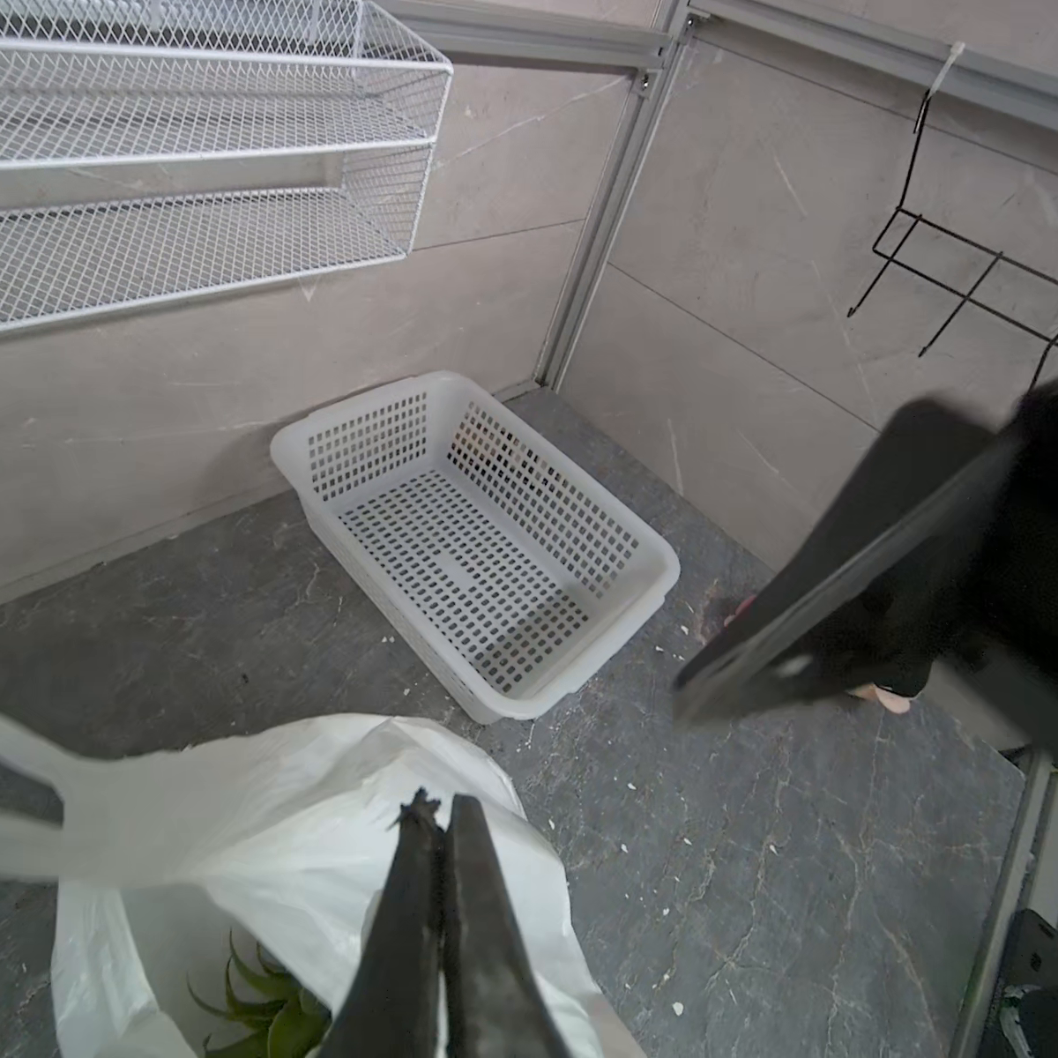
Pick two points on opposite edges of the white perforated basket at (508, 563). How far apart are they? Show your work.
True size ≈ 36.6 cm
Opposite edges: (360, 394), (600, 665)
Apparent size = √((600 - 360)² + (665 - 394)²) = 362 px
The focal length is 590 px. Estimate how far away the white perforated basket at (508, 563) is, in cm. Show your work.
Distance = focal length · true size / apparent size = 590 · 36.6 / 362 = 59.7 cm
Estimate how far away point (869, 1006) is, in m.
0.44
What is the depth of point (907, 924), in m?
0.49
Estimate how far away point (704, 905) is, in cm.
46.8
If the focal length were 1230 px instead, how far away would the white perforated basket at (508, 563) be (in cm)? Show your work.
Distance = focal length · true size / apparent size = 1230 · 36.6 / 362 = 124.4 cm
